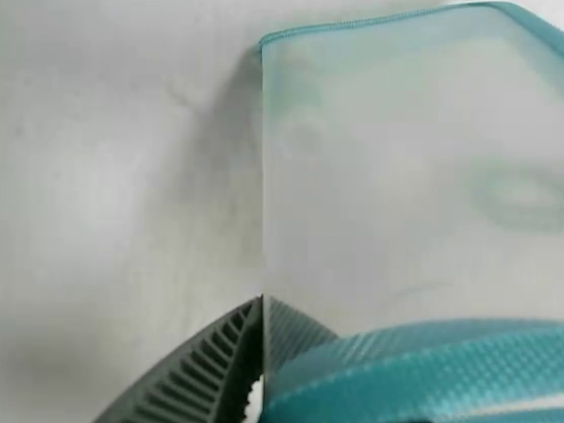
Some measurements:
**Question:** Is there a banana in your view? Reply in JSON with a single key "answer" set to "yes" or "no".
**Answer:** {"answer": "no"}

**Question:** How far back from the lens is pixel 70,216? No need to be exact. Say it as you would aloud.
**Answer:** Two hundred fifty-seven millimetres.

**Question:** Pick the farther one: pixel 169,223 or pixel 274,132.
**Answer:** Pixel 169,223.

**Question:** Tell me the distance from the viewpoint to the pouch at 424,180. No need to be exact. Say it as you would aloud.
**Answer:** One hundred ninety-nine millimetres.

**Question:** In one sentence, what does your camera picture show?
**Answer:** It shows a see-through pouch with teal trim and a teal strap on a pale surface, with a dark ribbed gripper finger at the bottom.

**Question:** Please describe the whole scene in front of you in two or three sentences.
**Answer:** A translucent, whitish pouch with teal edging lies on a pale, light grey surface. A teal strap curves across the lower right, and a dark ribbed gripper finger reaches in from the bottom edge. Blurry greenish shapes show faintly through the pouch.

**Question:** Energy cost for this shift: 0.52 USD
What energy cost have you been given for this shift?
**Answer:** The energy cost for this shift is 0.52 USD.

